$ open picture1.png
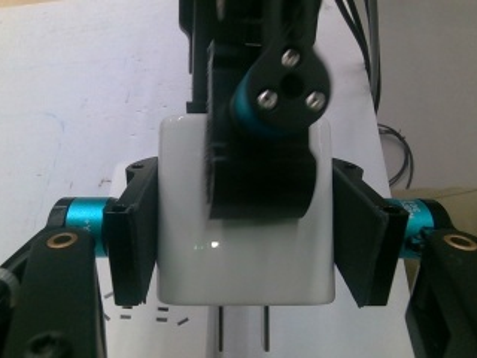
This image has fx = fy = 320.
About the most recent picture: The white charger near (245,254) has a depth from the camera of nine centimetres.
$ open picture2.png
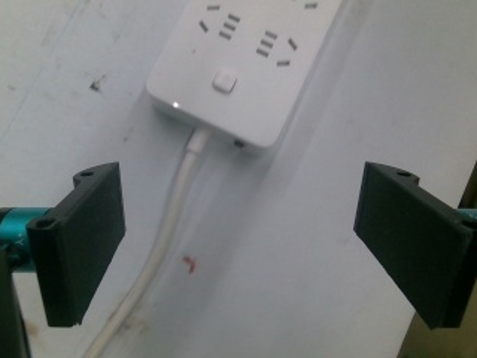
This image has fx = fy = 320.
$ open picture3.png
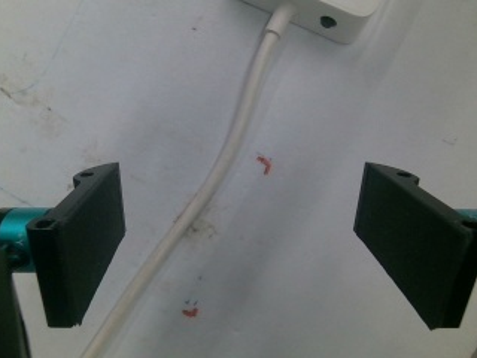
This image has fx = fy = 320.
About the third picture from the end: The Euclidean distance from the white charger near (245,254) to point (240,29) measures six centimetres.
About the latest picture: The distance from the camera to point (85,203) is eight centimetres.
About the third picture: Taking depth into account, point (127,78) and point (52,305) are sixteen centimetres apart.
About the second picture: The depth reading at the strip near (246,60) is twenty centimetres.
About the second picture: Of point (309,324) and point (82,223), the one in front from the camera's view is point (82,223).
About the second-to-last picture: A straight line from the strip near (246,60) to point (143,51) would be eight centimetres long.
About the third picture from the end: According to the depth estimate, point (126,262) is seven centimetres from the camera.
